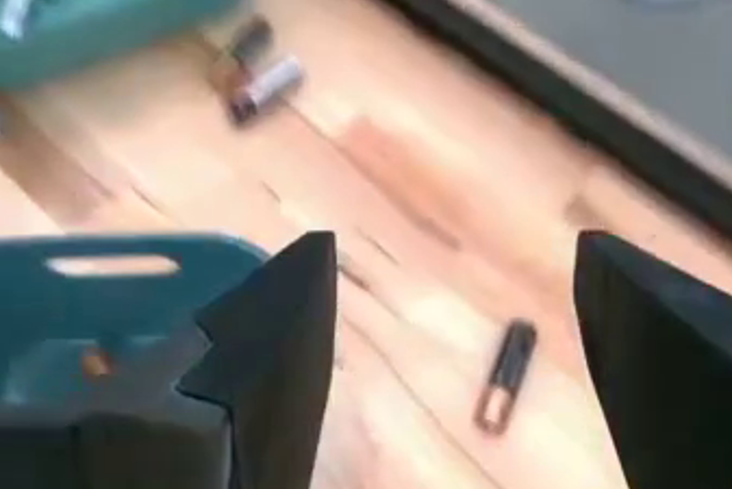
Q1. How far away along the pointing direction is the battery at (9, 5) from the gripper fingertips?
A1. 310 mm.

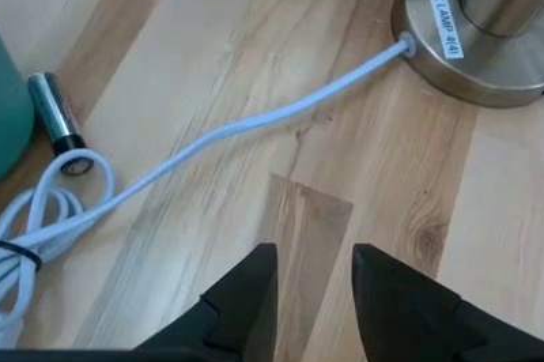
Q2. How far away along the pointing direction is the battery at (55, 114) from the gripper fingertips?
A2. 97 mm.

